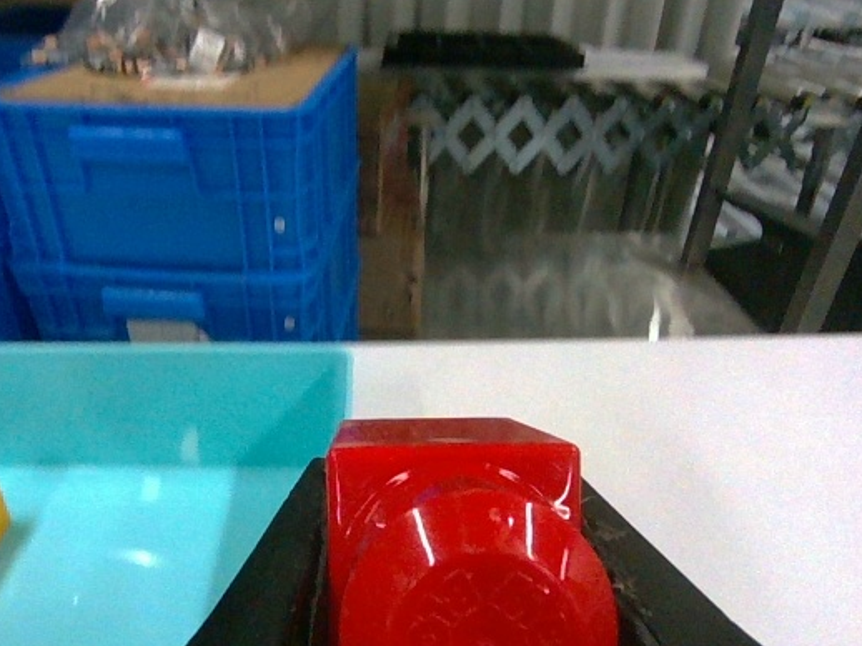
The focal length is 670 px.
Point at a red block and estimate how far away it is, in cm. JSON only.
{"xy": [475, 615], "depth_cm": 6.4}
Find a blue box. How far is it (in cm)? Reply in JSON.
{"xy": [142, 187], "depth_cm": 61.1}
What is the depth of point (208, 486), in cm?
45.8
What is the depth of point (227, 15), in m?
0.775
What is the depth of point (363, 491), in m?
0.079
